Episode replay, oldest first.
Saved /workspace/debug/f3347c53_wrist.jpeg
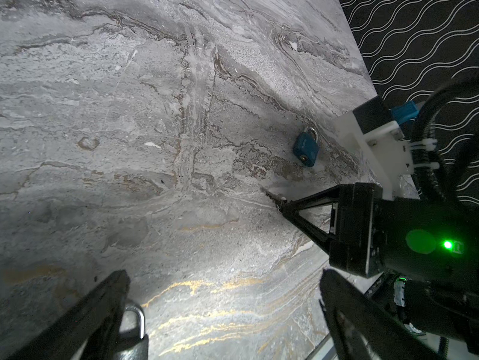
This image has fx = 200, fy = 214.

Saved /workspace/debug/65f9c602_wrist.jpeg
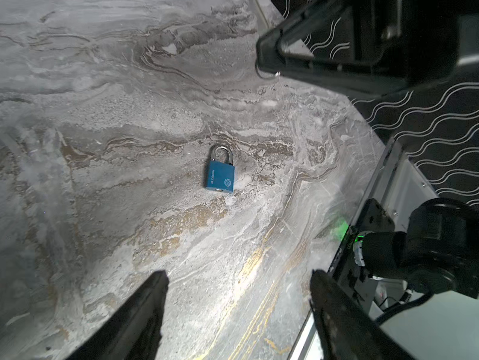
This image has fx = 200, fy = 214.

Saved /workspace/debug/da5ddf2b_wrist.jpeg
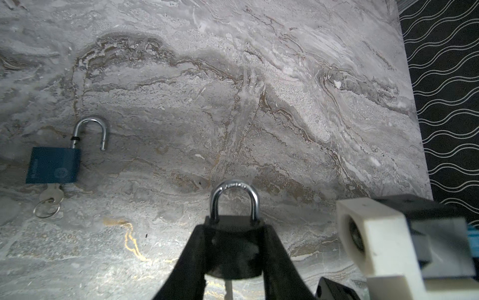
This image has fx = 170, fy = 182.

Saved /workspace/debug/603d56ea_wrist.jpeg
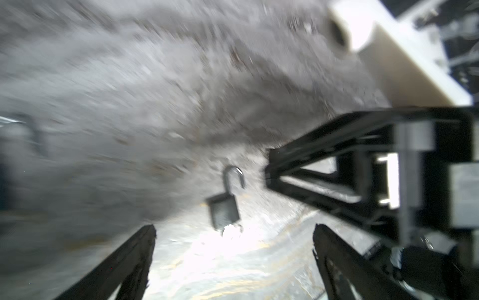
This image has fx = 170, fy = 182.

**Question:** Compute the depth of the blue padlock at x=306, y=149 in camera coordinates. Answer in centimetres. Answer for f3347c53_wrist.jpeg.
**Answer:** approximately 29.5 cm

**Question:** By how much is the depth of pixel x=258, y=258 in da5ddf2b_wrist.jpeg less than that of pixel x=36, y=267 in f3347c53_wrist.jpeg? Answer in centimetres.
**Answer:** 4.3 cm

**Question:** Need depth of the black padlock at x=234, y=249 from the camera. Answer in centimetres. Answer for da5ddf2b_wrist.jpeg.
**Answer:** approximately 8.2 cm

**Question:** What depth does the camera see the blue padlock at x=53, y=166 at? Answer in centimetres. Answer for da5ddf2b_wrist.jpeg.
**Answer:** approximately 17.2 cm

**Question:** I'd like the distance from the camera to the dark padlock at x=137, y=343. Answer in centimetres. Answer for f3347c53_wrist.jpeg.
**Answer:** approximately 14.2 cm

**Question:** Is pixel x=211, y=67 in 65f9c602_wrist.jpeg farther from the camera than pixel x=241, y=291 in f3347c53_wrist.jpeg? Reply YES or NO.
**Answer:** YES

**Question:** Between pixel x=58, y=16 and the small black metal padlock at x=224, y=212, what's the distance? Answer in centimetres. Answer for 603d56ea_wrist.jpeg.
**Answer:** approximately 26.3 cm

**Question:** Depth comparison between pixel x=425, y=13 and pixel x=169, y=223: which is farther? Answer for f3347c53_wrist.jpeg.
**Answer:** pixel x=425, y=13

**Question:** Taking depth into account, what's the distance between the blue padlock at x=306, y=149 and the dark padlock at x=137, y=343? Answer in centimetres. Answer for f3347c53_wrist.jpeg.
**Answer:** approximately 27.1 cm

